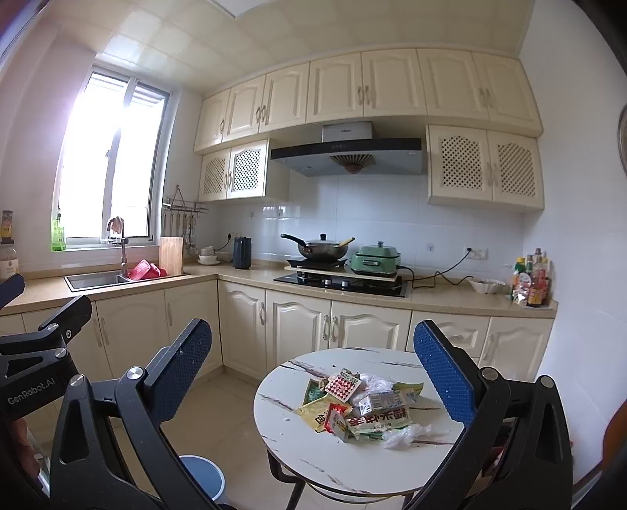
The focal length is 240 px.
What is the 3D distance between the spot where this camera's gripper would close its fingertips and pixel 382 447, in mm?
379

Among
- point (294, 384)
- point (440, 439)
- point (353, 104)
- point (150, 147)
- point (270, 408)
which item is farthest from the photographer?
point (150, 147)

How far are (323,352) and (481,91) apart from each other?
4.967 feet

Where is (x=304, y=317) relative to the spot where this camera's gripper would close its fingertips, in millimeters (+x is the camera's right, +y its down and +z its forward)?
(-33, 291, 1094)

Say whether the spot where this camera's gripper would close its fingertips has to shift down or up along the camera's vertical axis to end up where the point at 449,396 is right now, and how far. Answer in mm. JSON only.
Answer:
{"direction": "down", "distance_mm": 23}

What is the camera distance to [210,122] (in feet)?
5.541

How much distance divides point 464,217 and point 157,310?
1882 mm

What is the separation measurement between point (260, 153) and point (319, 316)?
1.173m

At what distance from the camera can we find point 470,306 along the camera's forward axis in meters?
0.903

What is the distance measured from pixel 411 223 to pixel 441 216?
0.214m

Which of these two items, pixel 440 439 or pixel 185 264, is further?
pixel 185 264

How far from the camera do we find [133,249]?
1300 mm

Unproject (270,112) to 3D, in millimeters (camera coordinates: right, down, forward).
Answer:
(-273, -950, 1430)

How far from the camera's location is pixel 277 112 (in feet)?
4.623

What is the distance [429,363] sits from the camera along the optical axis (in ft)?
0.320

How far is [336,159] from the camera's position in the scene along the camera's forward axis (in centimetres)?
130.6

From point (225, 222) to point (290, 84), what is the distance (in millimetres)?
1321

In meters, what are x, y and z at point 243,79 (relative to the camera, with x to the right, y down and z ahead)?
(-0.541, -1.399, 1.539)

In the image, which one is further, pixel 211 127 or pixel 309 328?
pixel 211 127

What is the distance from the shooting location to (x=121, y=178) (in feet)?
4.253

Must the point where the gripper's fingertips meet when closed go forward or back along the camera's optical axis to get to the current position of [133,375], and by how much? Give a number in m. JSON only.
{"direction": "back", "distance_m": 0.063}

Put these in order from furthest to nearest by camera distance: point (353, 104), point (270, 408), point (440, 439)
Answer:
point (353, 104) > point (270, 408) > point (440, 439)

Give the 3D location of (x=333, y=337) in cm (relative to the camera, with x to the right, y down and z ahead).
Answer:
(11.2, 41.7, 116.2)

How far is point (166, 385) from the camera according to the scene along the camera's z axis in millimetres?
72

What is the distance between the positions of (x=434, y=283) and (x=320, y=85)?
1.440 meters

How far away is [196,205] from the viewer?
1.856m

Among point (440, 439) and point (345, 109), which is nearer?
point (440, 439)
